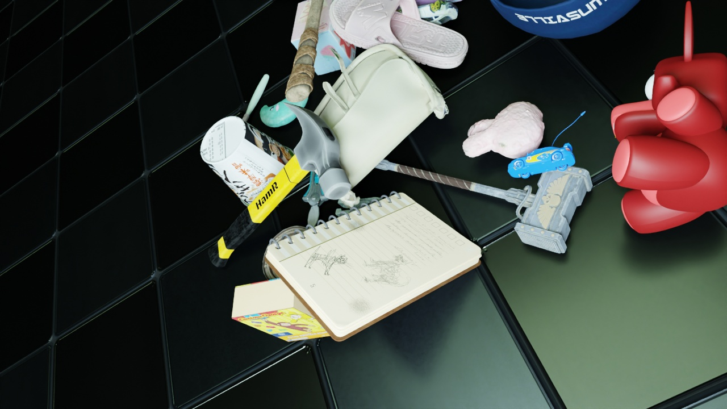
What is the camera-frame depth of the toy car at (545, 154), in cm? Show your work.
Edge pixels: (507, 167), (584, 114)
Physical size parallel to the image plane ~ 11.1 cm
Size in pixels = sqrt((584 - 507)**2 + (167 - 114)**2) = 93 px
Focal length ~ 520 px
Depth = focal length * physical size / size in pixels = 520 * 11.1 / 93 = 62.1 cm
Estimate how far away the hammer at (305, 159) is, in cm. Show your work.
Edge pixels: (305, 108), (222, 266)
Physical size parallel to the image plane ~ 26.5 cm
Size in pixels = sqrt((305 - 222)**2 + (266 - 108)**2) = 178 px
Depth = focal length * physical size / size in pixels = 520 * 26.5 / 178 = 77.4 cm
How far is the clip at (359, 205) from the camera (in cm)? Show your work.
Edge pixels: (334, 214), (380, 198)
Physical size parallel to the image plane ~ 7.1 cm
Size in pixels = sqrt((380 - 334)**2 + (214 - 198)**2) = 49 px
Depth = focal length * physical size / size in pixels = 520 * 7.1 / 49 = 75.3 cm
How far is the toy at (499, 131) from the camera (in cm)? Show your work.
Edge pixels: (465, 155), (542, 113)
Physical size parallel to the image plane ~ 11.5 cm
Size in pixels = sqrt((542 - 465)**2 + (155 - 113)**2) = 88 px
Depth = focal length * physical size / size in pixels = 520 * 11.5 / 88 = 68.0 cm
